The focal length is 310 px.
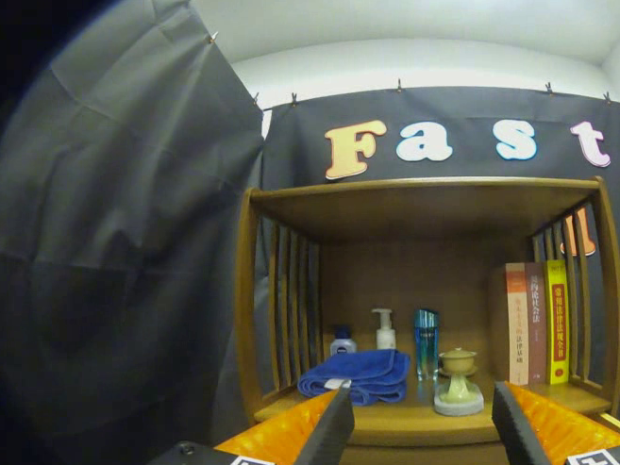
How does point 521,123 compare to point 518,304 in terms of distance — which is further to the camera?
point 521,123

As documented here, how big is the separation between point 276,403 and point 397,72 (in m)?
2.036

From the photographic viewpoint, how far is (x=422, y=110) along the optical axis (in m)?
1.388

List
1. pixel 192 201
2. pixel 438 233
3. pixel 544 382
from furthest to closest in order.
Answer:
1. pixel 192 201
2. pixel 438 233
3. pixel 544 382

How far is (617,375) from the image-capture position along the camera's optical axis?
215 mm

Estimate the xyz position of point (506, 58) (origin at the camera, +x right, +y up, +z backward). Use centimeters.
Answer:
(119.9, 152.9, -156.2)

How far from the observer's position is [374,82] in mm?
1691

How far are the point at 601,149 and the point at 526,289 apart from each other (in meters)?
1.326

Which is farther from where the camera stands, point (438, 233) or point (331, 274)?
point (331, 274)

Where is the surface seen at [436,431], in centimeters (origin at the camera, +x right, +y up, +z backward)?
(14.6, -30.9, -30.9)

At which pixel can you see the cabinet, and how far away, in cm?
[423, 427], 32.8 cm

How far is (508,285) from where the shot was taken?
0.488 m

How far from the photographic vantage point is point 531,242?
0.634 meters

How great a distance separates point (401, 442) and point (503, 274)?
0.414m

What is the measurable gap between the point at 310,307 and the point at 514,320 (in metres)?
0.475

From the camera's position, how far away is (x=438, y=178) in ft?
1.386

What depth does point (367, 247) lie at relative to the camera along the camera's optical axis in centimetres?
79.3

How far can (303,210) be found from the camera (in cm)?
56.8
